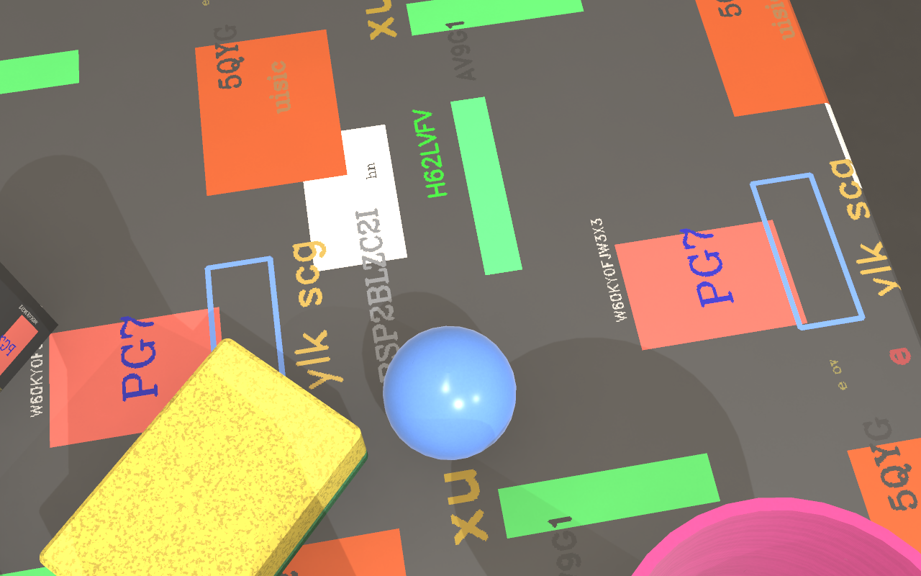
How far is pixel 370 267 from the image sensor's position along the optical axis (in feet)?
1.234

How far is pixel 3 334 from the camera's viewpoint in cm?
34.1

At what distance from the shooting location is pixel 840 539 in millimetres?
245

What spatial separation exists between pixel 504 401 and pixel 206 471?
0.093 metres

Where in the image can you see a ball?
(449, 392)

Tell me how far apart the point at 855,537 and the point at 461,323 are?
6.37 inches

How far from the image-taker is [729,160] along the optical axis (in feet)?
1.293

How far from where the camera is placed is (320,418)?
322 millimetres

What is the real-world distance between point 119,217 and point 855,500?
27.7 cm

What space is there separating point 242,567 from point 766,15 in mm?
295

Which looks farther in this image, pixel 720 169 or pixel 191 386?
pixel 720 169

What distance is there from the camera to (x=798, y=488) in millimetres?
341

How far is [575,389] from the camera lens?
1.168 ft

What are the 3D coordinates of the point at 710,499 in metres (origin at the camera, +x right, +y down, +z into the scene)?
(0.082, 0.069, 0.340)

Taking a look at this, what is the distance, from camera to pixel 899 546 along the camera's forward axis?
236 mm

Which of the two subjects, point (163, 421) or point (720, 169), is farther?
point (720, 169)

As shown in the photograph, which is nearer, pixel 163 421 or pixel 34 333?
pixel 163 421

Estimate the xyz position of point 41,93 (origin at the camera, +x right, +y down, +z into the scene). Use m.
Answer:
(-0.165, -0.076, 0.409)
